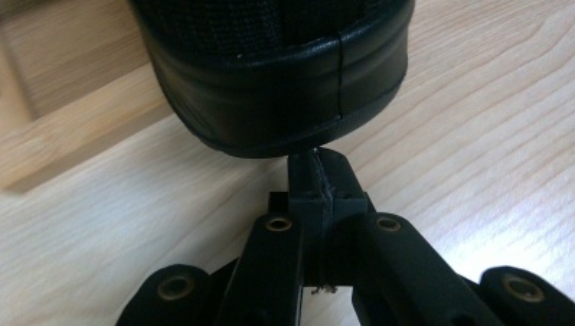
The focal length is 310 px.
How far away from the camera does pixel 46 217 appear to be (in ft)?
0.40

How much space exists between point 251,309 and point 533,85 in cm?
15.4

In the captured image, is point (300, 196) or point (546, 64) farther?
point (546, 64)

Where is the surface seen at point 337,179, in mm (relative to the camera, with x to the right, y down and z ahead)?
(14, 5, 86)

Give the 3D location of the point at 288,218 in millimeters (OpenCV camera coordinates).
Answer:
(0, 14, 76)

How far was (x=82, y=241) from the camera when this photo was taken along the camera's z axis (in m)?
0.12

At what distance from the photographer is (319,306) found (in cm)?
11.1

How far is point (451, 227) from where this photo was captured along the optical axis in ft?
0.39

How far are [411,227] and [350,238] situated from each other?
0.61 inches

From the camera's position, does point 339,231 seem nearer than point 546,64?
Yes

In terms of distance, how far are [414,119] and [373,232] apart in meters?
0.08

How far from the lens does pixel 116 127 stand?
12.1 centimetres

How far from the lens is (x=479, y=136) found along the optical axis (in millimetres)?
130

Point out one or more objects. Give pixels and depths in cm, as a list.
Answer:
- black shoe (274, 71): 5.6 cm

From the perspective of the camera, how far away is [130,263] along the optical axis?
115mm

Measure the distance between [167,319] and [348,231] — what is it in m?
0.05

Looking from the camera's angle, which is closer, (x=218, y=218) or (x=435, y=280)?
(x=435, y=280)

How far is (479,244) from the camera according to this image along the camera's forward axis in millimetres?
117
